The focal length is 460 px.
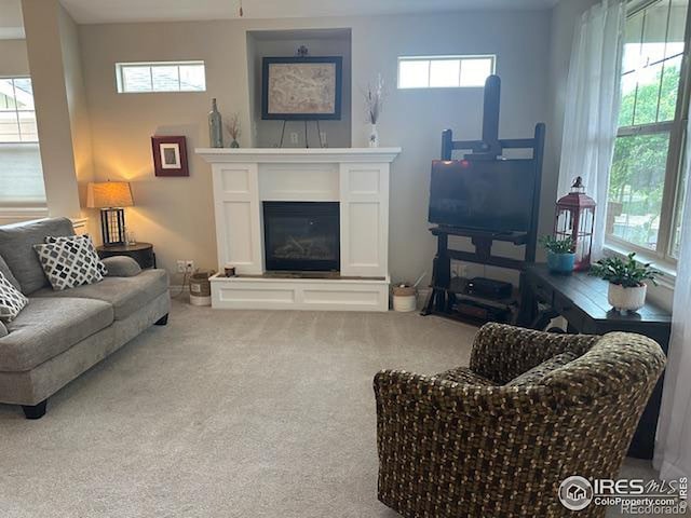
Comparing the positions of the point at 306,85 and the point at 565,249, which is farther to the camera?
the point at 306,85

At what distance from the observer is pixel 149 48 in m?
4.48

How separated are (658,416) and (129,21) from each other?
515 cm

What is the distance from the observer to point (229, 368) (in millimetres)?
3186

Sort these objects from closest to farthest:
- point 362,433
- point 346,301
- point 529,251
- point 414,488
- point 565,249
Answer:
point 414,488 → point 362,433 → point 565,249 → point 529,251 → point 346,301

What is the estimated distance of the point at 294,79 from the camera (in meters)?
4.48

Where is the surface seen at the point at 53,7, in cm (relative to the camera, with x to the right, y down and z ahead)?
(-263, -227, 417)

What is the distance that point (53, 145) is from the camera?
4418 mm

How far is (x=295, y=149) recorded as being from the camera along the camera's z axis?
14.1 ft

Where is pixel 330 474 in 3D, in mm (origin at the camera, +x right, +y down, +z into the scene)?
(-66, 982, 2113)

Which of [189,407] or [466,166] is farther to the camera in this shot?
[466,166]

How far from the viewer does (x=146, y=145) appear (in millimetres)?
4668

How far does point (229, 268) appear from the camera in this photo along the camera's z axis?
14.9ft

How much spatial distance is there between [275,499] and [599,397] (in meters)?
1.35

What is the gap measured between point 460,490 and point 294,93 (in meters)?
3.87

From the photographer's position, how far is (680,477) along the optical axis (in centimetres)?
198

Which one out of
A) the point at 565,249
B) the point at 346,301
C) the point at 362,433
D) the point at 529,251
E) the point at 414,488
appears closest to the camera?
the point at 414,488

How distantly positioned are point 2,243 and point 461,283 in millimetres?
3596

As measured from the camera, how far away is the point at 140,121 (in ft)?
15.1

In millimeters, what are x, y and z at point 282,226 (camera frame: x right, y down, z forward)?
(-631, -329, 4633)

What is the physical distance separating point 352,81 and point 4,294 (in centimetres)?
322

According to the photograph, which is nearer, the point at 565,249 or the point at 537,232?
the point at 565,249

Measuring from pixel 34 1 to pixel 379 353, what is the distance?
4.35 metres
